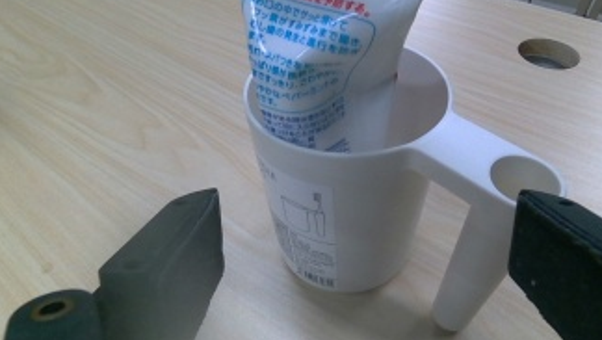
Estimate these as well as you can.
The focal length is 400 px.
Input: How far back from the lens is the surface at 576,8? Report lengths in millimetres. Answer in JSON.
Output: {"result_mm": 1297}
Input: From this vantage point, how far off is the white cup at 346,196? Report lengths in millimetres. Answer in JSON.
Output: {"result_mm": 137}
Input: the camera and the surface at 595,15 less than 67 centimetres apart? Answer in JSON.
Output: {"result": false}
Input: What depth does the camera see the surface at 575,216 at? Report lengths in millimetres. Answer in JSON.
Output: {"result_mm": 75}
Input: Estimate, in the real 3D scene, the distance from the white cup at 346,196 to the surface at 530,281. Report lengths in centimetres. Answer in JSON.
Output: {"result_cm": 6.6}
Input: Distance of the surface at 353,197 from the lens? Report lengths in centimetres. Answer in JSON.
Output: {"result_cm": 13.8}
